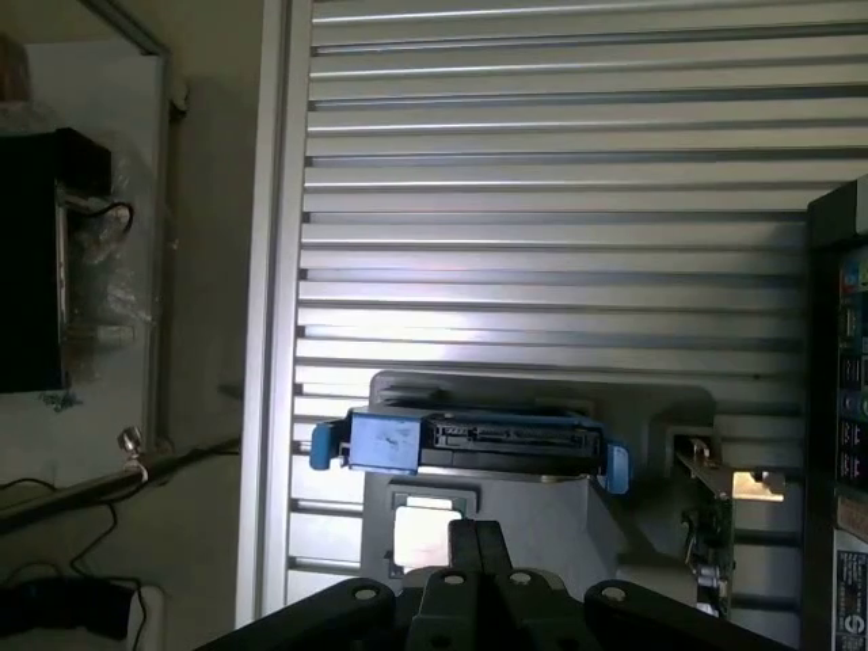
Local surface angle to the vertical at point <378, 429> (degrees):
86
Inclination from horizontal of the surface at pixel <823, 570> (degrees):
4
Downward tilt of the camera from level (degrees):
82
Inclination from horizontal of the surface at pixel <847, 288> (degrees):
82
